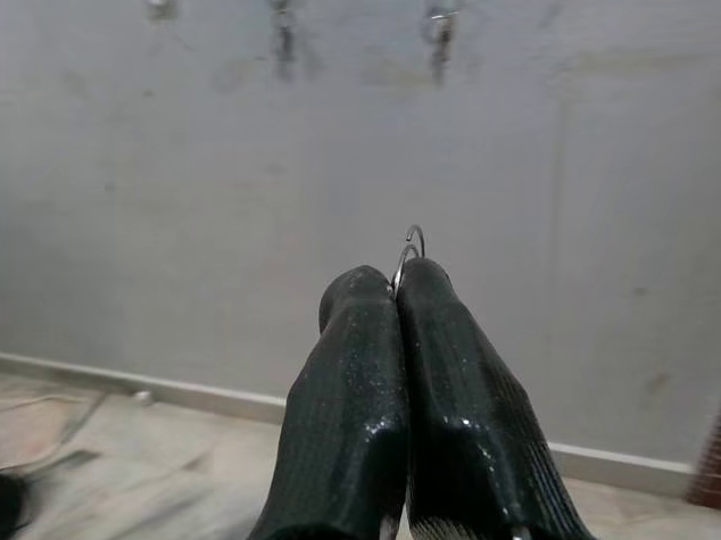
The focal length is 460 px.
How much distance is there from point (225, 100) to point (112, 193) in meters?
0.356

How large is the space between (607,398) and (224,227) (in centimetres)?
79.8

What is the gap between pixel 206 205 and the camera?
90.2 cm

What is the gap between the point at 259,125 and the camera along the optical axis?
0.798 meters

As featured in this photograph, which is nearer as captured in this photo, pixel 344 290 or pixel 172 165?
pixel 344 290

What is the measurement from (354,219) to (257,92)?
27.2 cm

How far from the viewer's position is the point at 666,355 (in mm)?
797

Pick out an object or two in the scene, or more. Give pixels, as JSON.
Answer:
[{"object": "key ring", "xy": [411, 242]}]

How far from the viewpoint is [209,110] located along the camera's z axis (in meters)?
0.810

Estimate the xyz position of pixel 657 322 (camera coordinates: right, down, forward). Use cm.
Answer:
(50.6, 8.9, 78.4)

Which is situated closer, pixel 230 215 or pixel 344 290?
pixel 344 290

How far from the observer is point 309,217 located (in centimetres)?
85.1

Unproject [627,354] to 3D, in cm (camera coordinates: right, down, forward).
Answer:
(46.8, 14.8, 81.1)

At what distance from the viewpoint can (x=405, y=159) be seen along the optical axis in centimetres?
76.0

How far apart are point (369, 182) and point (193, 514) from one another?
0.800 metres

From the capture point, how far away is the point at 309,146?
79.2 centimetres

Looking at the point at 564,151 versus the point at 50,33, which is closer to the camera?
the point at 564,151

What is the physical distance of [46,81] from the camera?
868 mm
